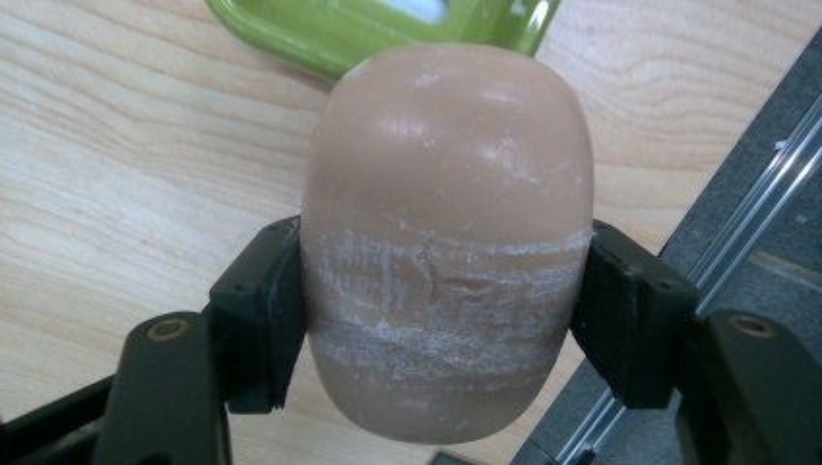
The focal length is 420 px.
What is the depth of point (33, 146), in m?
0.154
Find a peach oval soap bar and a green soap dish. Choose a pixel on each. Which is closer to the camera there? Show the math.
Peach oval soap bar: pixel (446, 233), depth ≈ 7.1 cm
Green soap dish: pixel (324, 33), depth ≈ 11.5 cm
Comparison: 7.1 < 11.5
Closer: peach oval soap bar
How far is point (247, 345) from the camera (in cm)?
6.7
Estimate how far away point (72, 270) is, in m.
0.175
